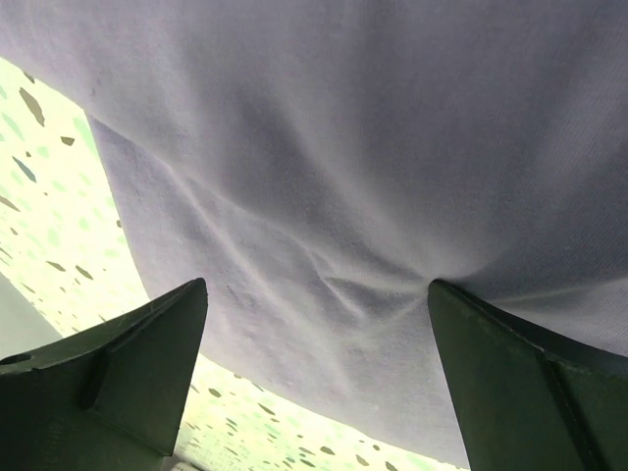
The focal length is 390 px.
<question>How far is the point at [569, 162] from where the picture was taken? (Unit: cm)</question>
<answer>9.2 cm.</answer>
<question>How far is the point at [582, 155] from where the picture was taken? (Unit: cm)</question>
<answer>Around 9.1 cm.</answer>
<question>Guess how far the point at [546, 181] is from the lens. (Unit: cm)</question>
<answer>It's about 9.7 cm away.</answer>
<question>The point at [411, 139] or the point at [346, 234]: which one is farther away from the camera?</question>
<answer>The point at [346, 234], by depth.</answer>
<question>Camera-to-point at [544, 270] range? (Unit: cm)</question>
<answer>The camera is 10.9 cm from the point at [544, 270].</answer>
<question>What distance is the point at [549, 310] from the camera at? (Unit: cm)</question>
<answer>12.1 cm or so.</answer>
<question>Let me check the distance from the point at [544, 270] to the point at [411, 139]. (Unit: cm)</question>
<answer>It comes to 5.3 cm.</answer>
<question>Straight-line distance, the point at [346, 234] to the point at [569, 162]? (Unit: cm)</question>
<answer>Close to 6.7 cm.</answer>
